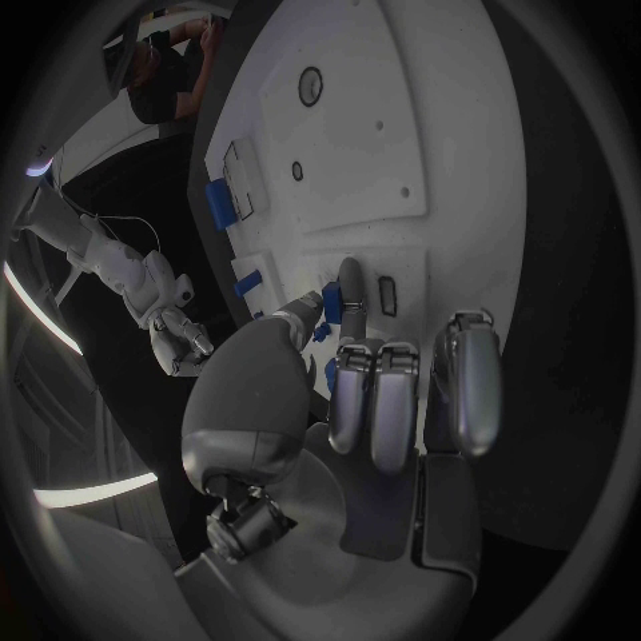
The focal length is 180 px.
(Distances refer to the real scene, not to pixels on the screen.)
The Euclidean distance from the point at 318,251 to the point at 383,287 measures 6.5 cm.
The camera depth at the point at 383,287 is 11.6 cm.
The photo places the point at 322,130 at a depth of 9.1 cm.
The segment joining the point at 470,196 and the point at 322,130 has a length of 9.0 cm.
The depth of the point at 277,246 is 20.6 cm.
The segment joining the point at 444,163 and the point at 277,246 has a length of 18.2 cm.
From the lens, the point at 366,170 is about 8.7 cm away.
